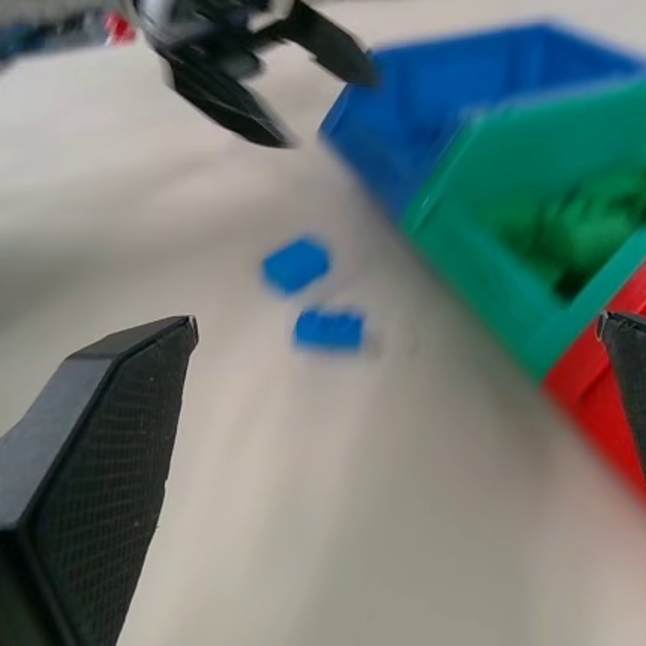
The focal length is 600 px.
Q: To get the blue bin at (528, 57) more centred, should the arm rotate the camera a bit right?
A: Yes.
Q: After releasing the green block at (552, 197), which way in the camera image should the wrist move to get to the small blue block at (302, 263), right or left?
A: Left.
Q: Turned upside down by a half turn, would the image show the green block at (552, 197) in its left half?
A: Yes.
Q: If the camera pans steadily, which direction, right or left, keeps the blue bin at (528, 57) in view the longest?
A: Right.
